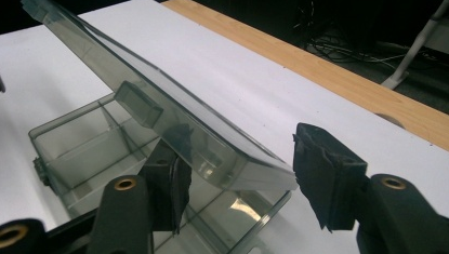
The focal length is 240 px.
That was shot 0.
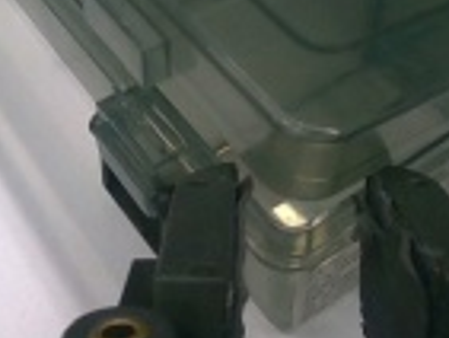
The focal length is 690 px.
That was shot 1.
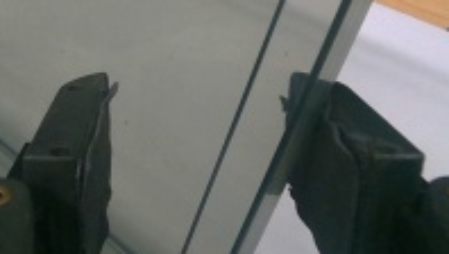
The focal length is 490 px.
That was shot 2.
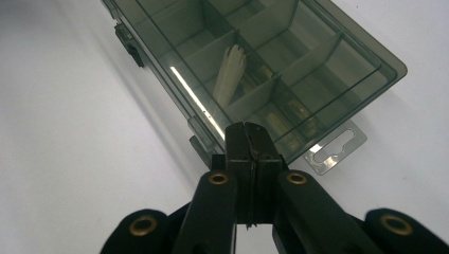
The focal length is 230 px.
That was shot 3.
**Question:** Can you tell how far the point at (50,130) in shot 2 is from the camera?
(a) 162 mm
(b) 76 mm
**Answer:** b

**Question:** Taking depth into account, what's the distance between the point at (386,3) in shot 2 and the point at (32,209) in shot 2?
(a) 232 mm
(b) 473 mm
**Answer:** a

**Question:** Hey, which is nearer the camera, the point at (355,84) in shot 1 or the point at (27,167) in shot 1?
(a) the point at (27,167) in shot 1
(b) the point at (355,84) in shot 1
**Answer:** b

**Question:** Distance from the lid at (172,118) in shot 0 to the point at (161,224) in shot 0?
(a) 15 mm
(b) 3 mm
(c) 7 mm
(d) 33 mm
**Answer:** d

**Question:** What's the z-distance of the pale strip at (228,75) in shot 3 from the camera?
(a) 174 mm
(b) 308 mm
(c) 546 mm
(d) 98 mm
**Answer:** a

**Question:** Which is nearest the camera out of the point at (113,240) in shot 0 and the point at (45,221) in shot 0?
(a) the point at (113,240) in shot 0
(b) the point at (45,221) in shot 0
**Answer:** a

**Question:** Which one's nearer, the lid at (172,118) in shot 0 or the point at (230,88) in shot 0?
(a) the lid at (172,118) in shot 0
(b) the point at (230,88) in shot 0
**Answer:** a

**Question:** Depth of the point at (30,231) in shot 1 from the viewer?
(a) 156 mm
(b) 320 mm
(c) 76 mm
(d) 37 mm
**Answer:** a

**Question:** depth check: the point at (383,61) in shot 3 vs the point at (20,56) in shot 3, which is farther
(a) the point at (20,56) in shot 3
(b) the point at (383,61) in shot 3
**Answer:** a

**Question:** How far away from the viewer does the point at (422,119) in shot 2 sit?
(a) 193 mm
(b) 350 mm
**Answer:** a

